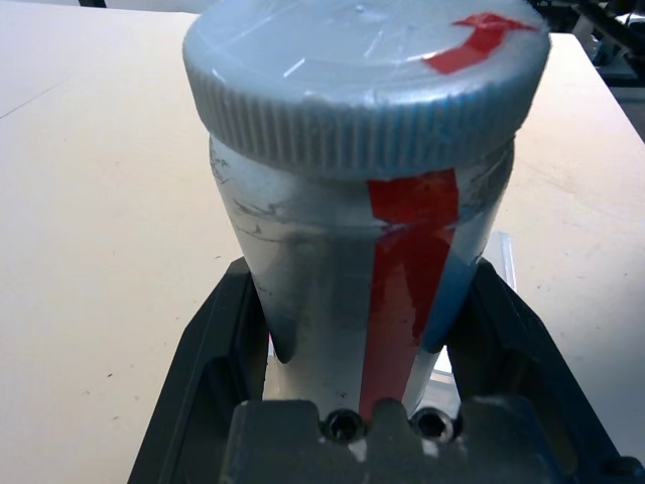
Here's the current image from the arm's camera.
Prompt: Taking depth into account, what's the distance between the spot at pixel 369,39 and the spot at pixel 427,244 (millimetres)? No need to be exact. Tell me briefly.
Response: Estimated: 34 mm.

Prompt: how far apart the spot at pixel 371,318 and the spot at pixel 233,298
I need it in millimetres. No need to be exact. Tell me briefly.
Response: Estimated: 36 mm.

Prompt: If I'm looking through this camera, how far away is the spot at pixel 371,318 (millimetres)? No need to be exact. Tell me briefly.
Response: I'd estimate 79 mm.

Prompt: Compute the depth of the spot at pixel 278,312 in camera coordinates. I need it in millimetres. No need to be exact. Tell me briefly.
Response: Somewhere near 87 mm.

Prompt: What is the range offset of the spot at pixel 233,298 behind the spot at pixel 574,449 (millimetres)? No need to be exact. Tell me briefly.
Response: The spot at pixel 233,298 is 32 mm farther back.

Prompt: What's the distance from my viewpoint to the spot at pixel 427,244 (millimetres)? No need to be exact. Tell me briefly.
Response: Somewhere near 67 mm.

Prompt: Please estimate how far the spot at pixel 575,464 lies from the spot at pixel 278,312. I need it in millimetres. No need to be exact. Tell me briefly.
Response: Best guess: 59 mm.

